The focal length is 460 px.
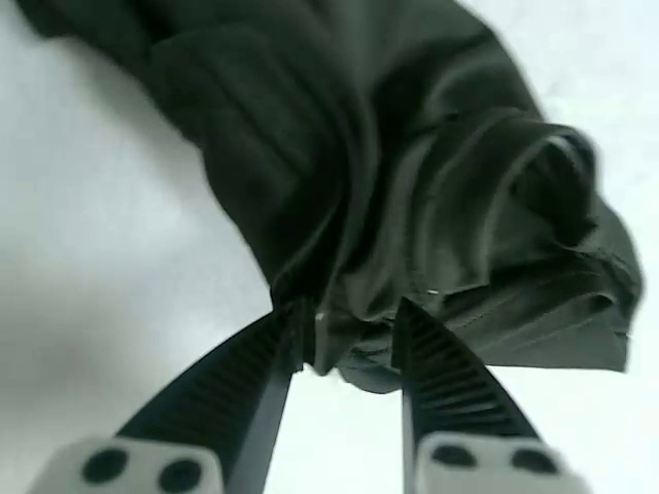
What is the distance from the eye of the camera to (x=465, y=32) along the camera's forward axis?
17.7 cm

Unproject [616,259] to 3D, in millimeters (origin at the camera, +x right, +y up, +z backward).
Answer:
(109, -5, -184)

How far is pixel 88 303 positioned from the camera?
0.605 ft

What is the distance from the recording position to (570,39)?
186 mm

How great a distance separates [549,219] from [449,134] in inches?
2.49

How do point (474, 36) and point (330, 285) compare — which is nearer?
point (330, 285)

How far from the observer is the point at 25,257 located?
179mm

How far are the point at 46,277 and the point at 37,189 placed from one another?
1.33 inches

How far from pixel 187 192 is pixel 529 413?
0.17 meters

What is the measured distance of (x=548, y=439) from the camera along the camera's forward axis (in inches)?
8.34

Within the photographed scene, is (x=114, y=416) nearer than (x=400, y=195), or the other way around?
(x=400, y=195)

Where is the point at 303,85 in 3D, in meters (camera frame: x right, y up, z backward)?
(-0.012, 0.052, -0.151)

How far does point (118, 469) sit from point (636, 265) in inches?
7.84

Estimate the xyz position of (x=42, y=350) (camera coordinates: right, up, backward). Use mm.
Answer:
(-118, -41, -185)

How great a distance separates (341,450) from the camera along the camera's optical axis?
0.668 ft

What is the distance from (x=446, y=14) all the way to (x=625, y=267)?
0.12 metres

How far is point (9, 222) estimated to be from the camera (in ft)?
0.58

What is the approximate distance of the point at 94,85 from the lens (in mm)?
172

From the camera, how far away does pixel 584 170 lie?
17.0 centimetres

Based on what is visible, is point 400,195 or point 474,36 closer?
point 400,195

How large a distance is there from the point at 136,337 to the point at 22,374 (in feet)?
0.16
